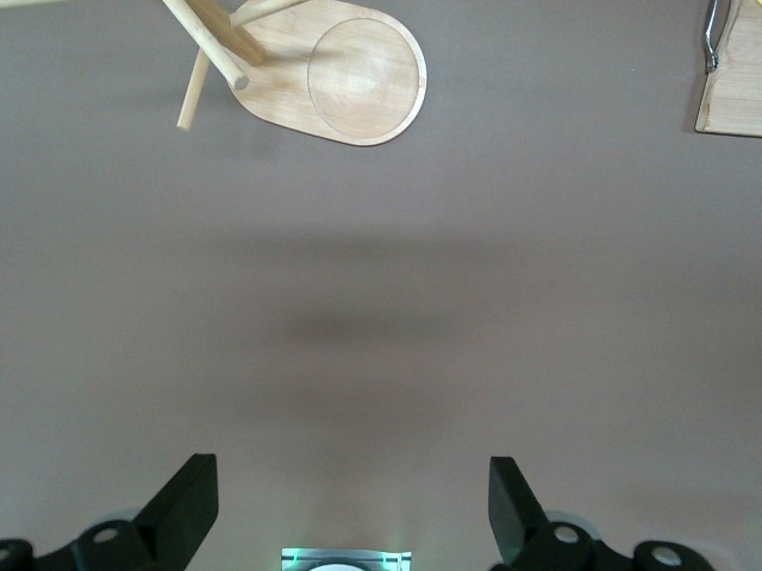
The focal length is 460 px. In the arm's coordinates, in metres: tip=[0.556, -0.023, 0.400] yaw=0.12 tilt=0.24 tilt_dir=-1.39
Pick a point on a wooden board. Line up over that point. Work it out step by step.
Wooden board: at (339, 76)
Going straight down, the gripper lands at: (369, 233)
Error right in the picture ≈ -0.028 m
Error up in the picture ≈ 0.171 m
Picture right, in the arm's axes = (cos(yaw), sin(yaw)) = (cos(0.12), sin(0.12)) = (0.993, 0.120)
Picture up, in the arm's axes = (-sin(yaw), cos(yaw)) = (-0.120, 0.993)
Move = error right × picture right + error up × picture up = -0.028 × (0.993, 0.120) + 0.171 × (-0.120, 0.993) = (-0.048, 0.166) m
Goal = tip + move = (0.556, -0.023) + (-0.048, 0.166) = (0.508, 0.143) m
Length of the move = √((-0.048)² + 0.166²) = 0.173 m
Lined up before moving (within 0.02 m)? 0.173 ≥ 0.02, so no
